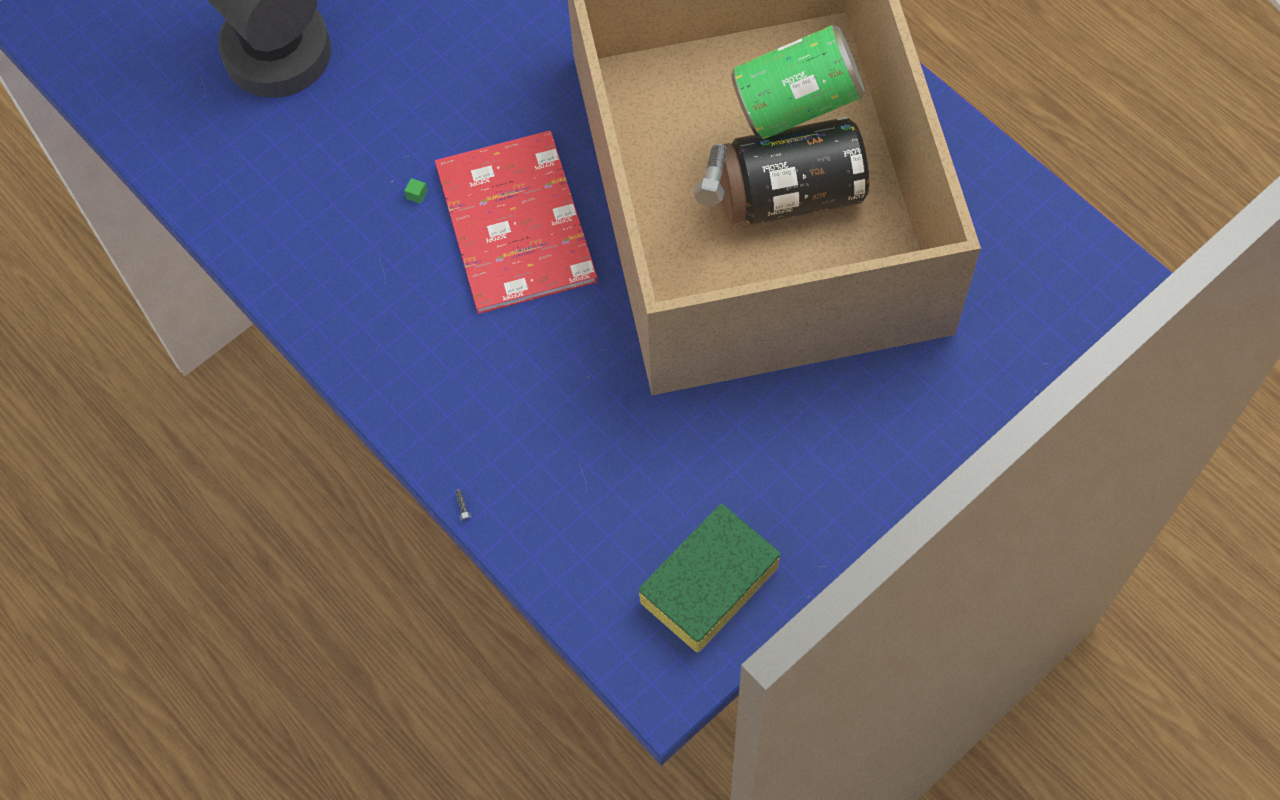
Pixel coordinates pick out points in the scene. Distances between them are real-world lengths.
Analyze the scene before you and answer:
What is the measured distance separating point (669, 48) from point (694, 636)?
651 mm

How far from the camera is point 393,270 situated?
69.59 inches

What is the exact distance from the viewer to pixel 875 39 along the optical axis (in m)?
1.77

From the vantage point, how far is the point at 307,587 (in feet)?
8.43

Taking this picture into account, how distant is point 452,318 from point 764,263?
1.023 ft

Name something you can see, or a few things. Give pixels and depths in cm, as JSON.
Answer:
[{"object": "bolt", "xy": [712, 178], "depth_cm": 167.6}]

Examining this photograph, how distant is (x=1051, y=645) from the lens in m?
2.19

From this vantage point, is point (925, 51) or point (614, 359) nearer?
point (614, 359)

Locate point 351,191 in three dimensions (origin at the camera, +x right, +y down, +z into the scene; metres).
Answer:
(-0.293, -0.212, 1.807)

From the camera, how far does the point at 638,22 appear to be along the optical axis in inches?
71.67

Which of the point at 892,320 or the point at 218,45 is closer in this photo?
the point at 892,320

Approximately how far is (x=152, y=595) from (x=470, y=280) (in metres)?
1.06

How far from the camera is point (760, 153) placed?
1.71m

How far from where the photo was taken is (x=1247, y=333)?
55.65 inches

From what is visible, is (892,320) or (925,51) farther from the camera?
(925,51)

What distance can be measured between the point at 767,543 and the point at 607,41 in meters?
0.57

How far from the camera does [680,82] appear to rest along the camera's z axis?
1.85 meters

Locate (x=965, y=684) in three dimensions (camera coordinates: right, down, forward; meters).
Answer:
(0.326, 0.285, 1.781)
